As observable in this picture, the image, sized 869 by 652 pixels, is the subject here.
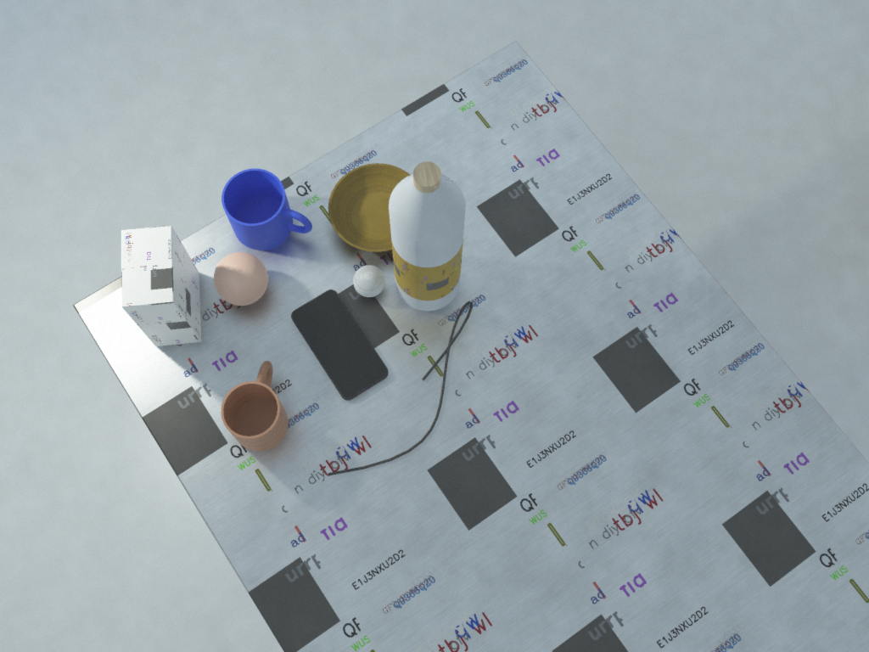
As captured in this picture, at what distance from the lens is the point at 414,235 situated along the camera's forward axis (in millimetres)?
1114

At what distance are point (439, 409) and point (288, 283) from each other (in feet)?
0.887

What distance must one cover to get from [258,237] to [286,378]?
0.192 metres

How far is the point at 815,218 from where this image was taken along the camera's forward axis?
2052 mm

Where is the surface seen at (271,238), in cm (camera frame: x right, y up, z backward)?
(-22.0, 11.7, -133.8)

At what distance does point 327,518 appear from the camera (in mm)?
1248

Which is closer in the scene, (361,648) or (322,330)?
(361,648)

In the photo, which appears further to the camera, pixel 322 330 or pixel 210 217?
pixel 210 217

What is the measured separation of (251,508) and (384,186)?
0.474m

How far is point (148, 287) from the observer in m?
1.182

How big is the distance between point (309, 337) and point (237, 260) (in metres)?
0.138

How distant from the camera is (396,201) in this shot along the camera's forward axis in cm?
111.3

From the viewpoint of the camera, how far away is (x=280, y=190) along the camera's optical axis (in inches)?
52.69

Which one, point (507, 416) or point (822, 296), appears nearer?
point (507, 416)

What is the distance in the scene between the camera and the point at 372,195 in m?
1.388

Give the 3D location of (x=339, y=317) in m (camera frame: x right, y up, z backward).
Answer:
(-0.126, 0.012, -1.325)

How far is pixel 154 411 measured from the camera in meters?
1.291
